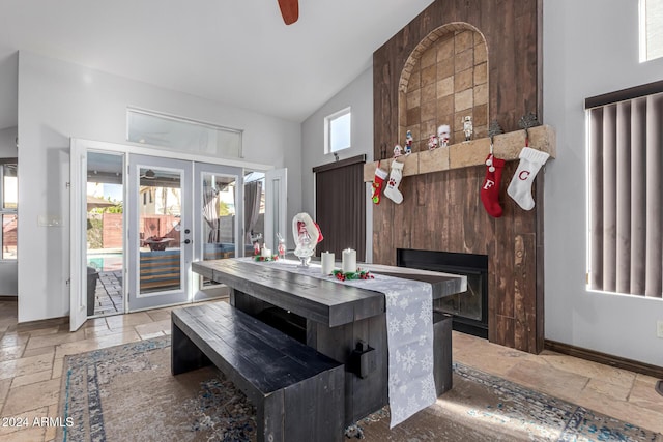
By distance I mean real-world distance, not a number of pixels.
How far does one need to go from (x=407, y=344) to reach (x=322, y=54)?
11.3 feet

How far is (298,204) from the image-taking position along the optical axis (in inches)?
216

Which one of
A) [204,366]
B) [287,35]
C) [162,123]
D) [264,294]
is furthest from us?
[162,123]

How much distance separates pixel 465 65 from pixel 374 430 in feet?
10.8

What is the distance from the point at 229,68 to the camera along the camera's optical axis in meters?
3.94

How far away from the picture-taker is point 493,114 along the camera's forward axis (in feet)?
9.73

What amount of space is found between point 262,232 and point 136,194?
5.68ft

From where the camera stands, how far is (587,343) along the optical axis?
2.61 metres

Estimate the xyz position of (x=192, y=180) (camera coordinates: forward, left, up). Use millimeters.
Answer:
(4375, 1869, 542)

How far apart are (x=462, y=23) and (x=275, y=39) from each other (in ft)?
6.31

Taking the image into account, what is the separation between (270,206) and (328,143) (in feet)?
4.36

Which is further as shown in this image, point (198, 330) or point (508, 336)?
point (508, 336)

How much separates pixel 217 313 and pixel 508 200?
8.45 ft

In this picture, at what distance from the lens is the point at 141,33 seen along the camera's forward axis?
3.17 m

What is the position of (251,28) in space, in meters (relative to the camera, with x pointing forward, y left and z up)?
(3.33, 0.82, 1.97)

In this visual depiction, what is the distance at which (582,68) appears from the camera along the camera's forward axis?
8.54 ft

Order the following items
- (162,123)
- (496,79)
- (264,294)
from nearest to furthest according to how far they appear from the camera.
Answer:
(264,294), (496,79), (162,123)

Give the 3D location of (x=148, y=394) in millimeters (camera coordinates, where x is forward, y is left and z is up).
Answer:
(2088, 1171, -1114)

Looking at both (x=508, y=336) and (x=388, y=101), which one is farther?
(x=388, y=101)

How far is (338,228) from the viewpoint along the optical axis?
4.82 meters

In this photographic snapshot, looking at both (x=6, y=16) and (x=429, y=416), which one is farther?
(x=6, y=16)

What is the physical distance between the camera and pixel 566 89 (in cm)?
269

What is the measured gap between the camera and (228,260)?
9.56 ft
